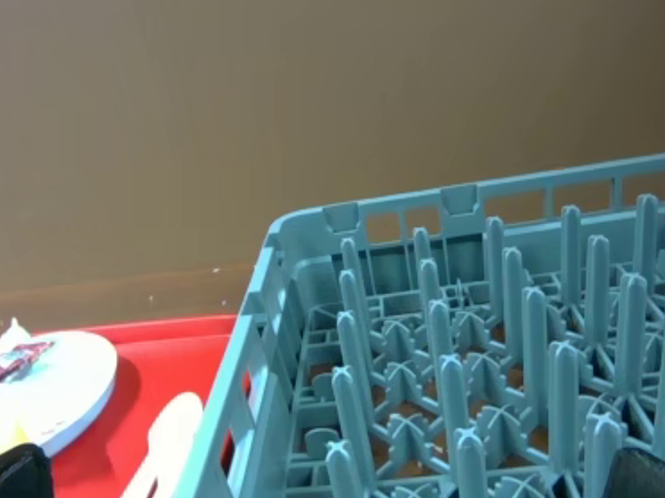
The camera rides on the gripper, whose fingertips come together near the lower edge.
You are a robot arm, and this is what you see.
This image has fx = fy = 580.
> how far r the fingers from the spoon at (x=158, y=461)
0.297 meters
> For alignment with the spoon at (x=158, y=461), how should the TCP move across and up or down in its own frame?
left by 0.107 meters, down by 0.190 meters
